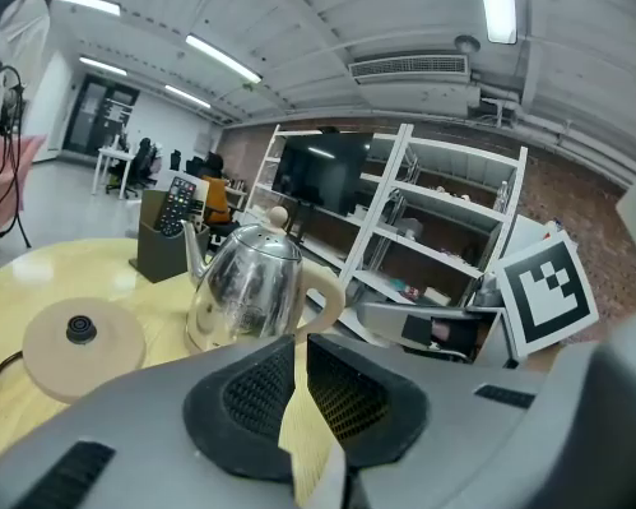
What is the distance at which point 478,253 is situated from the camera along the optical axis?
1390 mm

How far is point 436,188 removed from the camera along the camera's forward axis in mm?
1883

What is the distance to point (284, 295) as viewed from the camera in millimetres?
232

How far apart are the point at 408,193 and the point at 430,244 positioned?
0.679 metres

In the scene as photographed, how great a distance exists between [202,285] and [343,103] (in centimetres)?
378.0

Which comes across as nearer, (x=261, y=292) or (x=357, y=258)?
(x=261, y=292)

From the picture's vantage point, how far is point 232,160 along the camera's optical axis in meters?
4.562

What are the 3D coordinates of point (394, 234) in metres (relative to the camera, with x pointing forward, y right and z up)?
(1.512, 0.620, 0.159)

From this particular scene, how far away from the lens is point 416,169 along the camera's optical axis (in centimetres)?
195.7

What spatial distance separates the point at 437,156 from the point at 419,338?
1.920 metres

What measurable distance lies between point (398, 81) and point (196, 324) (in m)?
2.582

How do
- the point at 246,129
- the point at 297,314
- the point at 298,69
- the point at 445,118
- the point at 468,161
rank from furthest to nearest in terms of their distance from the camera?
1. the point at 246,129
2. the point at 298,69
3. the point at 445,118
4. the point at 468,161
5. the point at 297,314

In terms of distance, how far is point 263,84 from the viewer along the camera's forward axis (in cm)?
281.8

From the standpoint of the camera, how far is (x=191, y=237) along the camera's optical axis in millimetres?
224

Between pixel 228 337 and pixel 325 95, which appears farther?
pixel 325 95

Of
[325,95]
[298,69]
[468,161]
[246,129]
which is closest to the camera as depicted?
[468,161]

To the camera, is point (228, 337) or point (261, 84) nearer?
point (228, 337)

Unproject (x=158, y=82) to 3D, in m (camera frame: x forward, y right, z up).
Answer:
(2.704, -3.835, 4.217)

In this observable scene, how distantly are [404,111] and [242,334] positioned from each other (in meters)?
2.873

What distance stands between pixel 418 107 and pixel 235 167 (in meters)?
4.311

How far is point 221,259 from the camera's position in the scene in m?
0.213

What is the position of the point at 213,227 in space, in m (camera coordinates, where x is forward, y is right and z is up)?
(1.749, -1.046, 0.261)

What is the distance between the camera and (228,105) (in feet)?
13.175
